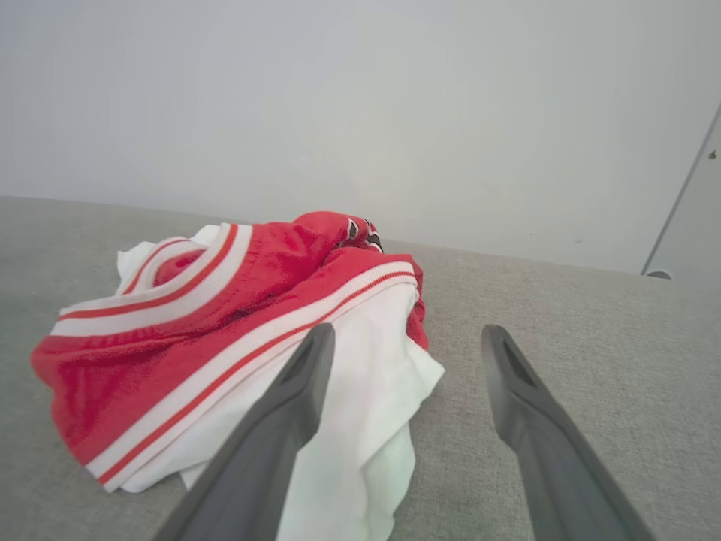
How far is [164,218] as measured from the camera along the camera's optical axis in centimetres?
43.0

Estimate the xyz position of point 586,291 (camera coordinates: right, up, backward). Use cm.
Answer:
(19.4, -1.7, -29.7)

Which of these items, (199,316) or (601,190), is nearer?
(199,316)

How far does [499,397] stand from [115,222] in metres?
0.447

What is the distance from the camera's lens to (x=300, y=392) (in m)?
0.084

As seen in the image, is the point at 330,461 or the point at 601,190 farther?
the point at 601,190

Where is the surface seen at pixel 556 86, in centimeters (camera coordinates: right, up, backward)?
(23.0, 21.8, -42.5)

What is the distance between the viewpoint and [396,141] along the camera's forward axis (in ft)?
1.677

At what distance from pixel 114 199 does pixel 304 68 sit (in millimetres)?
417

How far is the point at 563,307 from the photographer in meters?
0.274

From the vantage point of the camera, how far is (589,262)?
51.4cm

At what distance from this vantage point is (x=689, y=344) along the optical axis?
236 millimetres

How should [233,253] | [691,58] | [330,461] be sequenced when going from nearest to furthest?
[330,461] → [233,253] → [691,58]

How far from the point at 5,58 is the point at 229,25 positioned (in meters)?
0.385

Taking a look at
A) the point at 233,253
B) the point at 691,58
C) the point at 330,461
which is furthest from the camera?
the point at 691,58

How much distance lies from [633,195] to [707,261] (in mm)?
206

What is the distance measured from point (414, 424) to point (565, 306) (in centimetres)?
17.2

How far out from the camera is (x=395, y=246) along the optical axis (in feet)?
1.226

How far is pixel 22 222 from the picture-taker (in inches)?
16.60

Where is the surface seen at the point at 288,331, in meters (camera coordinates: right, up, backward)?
(-0.034, -0.029, -0.179)

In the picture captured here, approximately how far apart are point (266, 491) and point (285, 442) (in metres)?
0.010

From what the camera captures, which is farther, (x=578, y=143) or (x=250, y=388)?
(x=578, y=143)

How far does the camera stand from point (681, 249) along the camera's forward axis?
0.516 m
